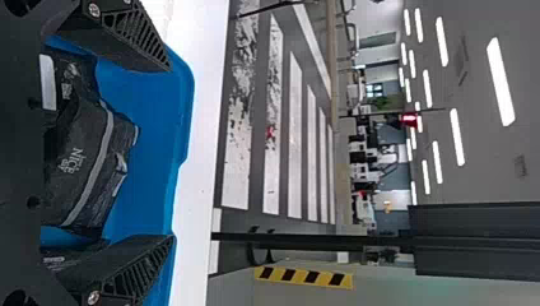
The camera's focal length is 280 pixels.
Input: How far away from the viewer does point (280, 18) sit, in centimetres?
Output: Relative to the camera, point (280, 18) sits at a depth of 347.1 centimetres.
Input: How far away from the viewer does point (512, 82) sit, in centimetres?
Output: Relative to the camera, point (512, 82) sits at a depth of 326.9 centimetres.
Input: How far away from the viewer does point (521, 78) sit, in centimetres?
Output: Relative to the camera, point (521, 78) sits at a depth of 311.6 centimetres.
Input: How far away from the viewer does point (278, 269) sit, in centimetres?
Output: Relative to the camera, point (278, 269) sits at a depth of 220.2 centimetres.
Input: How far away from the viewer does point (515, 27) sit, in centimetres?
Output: Relative to the camera, point (515, 27) sits at a depth of 321.2 centimetres.
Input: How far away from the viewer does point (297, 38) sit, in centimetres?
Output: Relative to the camera, point (297, 38) sits at a depth of 414.4 centimetres.
